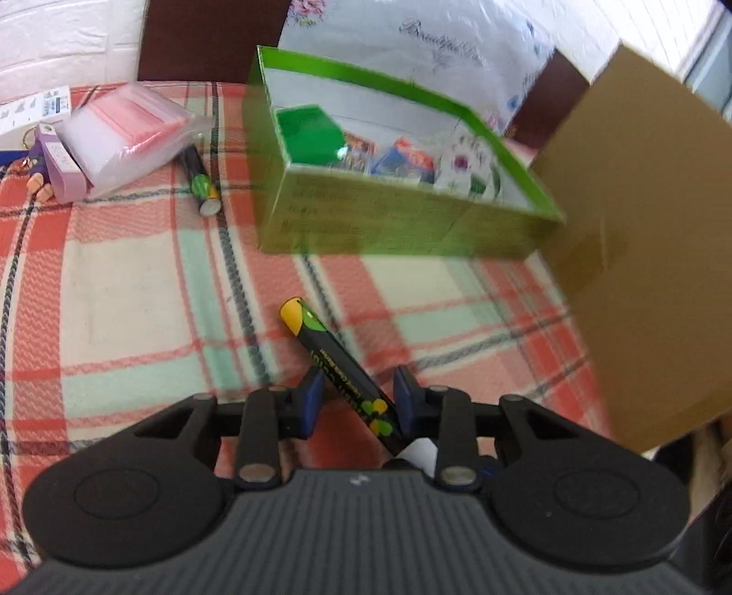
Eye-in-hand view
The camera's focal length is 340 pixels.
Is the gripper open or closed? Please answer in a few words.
It is open.

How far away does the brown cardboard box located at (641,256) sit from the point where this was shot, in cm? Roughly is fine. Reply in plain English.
Estimated at 23 cm.

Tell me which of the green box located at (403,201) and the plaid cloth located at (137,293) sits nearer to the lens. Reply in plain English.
It looks like the plaid cloth is nearer.

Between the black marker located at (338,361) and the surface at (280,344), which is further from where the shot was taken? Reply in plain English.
The surface at (280,344) is deeper.

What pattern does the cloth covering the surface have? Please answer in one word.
Plaid

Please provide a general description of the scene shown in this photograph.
A black gripper is positioned over a cloth-covered surface, with a slender black tube bearing yellow and green markings lying near its jaws. Behind it stands an open green box holding several small items, with a brown cardboard panel to the right. A pink item in clear plastic and another dark tube lie towards the upper left.

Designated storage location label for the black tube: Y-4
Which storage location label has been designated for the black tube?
The designated storage location label is Y-4.

